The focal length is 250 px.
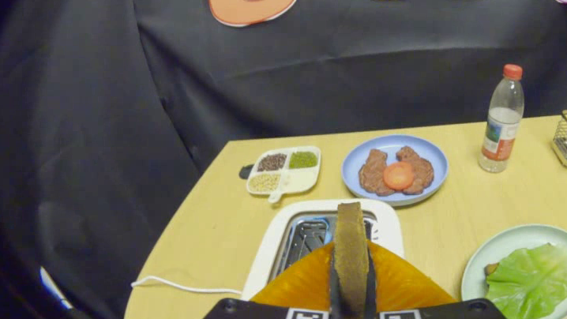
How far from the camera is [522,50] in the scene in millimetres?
419

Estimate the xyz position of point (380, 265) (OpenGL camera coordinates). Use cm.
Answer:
(4.4, -6.3, -11.1)

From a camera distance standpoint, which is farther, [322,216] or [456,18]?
[456,18]

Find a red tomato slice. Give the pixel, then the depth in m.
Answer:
[399, 175], 0.427 m

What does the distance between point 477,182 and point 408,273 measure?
41.6cm

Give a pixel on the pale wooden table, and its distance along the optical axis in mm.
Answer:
(453, 223), 331 mm

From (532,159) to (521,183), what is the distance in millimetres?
102

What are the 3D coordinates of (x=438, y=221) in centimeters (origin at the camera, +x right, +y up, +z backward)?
(24.1, -12.5, -34.6)

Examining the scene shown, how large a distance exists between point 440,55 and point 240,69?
586 millimetres

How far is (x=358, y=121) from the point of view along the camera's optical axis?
29.19 inches

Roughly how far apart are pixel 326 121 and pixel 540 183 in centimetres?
62.0

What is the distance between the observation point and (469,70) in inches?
20.95

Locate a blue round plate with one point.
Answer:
(359, 155)

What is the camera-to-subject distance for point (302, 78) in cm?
70.1

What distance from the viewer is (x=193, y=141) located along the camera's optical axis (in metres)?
0.915

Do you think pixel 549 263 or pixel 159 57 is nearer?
pixel 549 263

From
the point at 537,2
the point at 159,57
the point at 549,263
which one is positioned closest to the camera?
the point at 549,263

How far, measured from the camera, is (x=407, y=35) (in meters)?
0.542

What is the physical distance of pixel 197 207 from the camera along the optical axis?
549 mm

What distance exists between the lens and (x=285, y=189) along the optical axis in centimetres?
50.7

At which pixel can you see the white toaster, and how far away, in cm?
[323,230], 22.8 cm

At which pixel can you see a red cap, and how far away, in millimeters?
[512, 73], 254 millimeters

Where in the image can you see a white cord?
[177, 286]
